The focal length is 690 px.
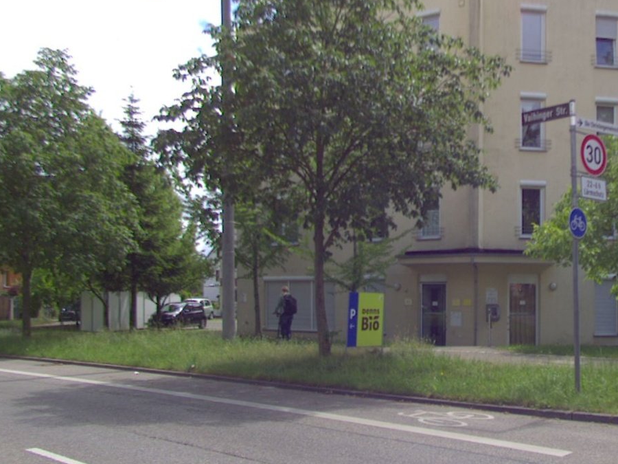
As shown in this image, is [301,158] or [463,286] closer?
[301,158]

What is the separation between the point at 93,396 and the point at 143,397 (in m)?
0.87

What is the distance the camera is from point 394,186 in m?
12.4

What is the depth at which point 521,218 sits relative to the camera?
22.3 meters

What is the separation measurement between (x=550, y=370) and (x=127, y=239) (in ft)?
56.9

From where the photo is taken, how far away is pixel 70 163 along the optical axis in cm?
2348

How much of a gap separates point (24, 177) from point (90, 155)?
1.94 meters

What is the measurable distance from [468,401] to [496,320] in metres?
12.8

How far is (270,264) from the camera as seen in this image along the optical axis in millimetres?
24440

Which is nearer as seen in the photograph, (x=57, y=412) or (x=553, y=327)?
(x=57, y=412)

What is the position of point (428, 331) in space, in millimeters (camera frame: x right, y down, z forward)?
(4258, 3432, 23909)

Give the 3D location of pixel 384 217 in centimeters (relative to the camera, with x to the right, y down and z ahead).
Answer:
(145, -27, 1294)

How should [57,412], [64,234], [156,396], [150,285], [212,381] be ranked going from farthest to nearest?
[150,285], [64,234], [212,381], [156,396], [57,412]

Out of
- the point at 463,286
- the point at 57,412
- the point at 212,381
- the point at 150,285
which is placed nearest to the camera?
the point at 57,412

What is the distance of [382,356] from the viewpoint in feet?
42.4

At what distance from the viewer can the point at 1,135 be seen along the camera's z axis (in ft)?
75.9

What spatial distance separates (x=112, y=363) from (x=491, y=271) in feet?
38.8

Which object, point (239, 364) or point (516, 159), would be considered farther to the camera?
point (516, 159)

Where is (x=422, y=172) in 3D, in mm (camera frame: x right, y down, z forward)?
(2188, -1109, 13081)

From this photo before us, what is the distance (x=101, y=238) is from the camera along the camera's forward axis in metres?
22.6

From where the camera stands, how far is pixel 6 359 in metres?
20.3

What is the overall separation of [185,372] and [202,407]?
4.52 metres

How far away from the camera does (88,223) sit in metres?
21.3
